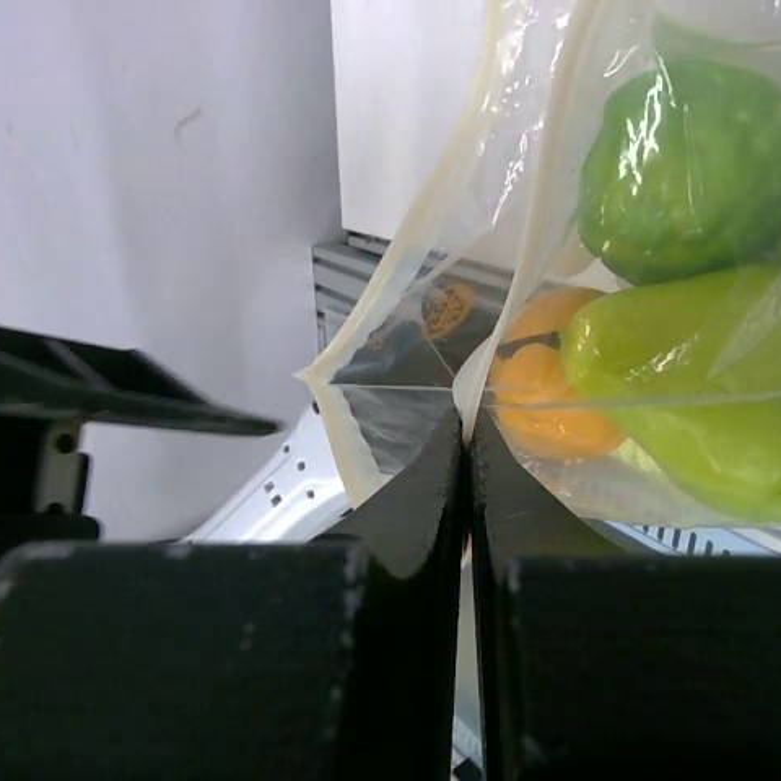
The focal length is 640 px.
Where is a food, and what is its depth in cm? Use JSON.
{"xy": [765, 459], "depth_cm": 19.3}
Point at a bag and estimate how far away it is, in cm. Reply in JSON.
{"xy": [715, 199], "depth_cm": 20.3}
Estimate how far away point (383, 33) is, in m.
0.506
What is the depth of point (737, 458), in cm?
19.5
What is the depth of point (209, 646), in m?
0.038
